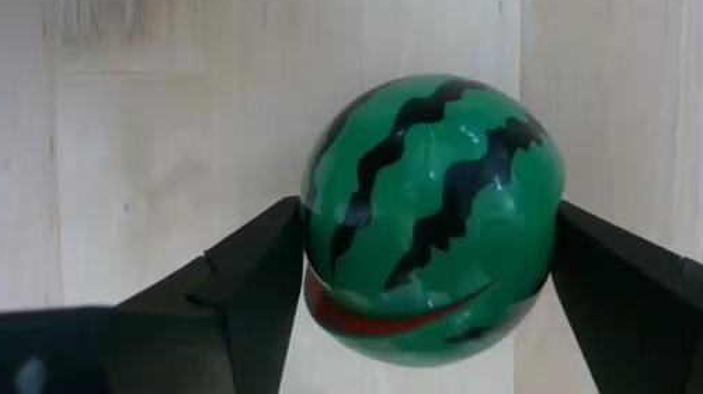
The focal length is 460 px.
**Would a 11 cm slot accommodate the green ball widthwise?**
yes

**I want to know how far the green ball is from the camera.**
8.5 cm

